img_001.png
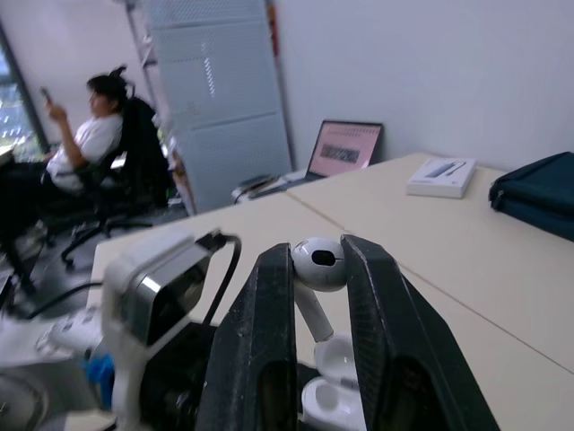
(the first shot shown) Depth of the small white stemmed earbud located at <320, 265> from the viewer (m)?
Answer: 0.096
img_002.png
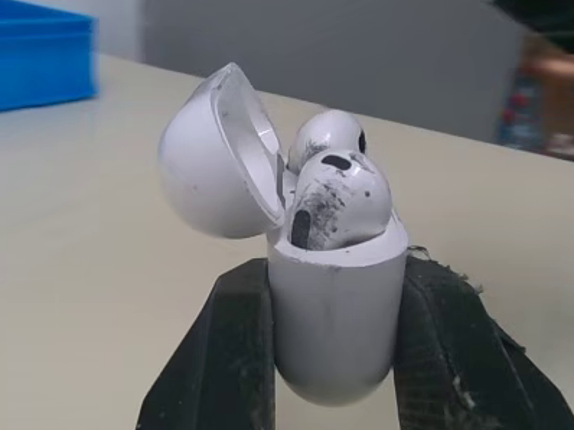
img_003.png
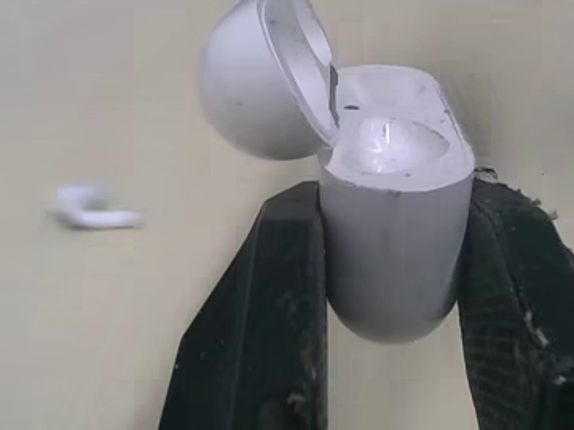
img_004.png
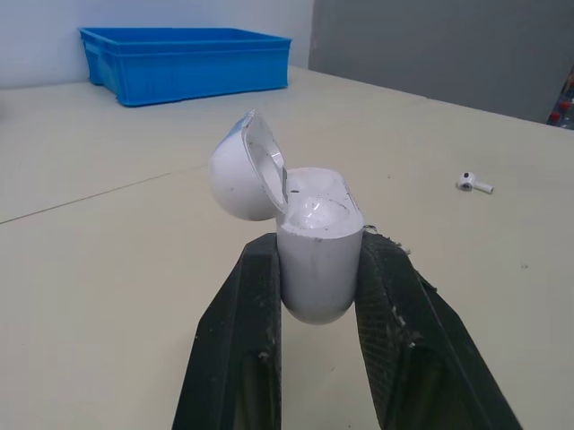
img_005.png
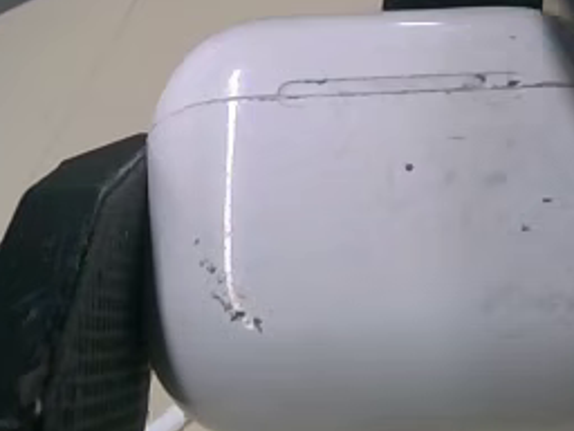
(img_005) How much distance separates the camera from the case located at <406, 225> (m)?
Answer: 0.078
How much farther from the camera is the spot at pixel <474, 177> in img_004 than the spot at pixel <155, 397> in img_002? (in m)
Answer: 0.272
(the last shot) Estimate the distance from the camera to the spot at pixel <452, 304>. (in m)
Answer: 0.076
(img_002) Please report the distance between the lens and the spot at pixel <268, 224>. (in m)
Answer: 0.077
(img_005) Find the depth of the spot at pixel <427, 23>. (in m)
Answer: 0.089
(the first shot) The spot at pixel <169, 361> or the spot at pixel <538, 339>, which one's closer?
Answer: spot at pixel <169, 361>
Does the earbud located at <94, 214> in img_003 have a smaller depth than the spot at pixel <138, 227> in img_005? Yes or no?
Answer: No
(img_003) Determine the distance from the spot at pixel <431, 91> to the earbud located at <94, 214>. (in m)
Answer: 0.172
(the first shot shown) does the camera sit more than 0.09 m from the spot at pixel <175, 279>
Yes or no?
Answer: Yes
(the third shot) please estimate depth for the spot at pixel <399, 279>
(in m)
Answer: 0.078
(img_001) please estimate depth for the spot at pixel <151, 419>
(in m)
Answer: 0.180
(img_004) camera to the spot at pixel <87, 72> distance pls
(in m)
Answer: 0.603
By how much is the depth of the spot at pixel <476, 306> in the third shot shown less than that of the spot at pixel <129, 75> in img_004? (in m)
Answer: 0.391
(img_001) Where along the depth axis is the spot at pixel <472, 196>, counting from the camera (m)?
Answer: 0.627
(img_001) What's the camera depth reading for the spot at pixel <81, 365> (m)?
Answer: 0.210
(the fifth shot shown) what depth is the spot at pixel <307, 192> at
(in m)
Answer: 0.080
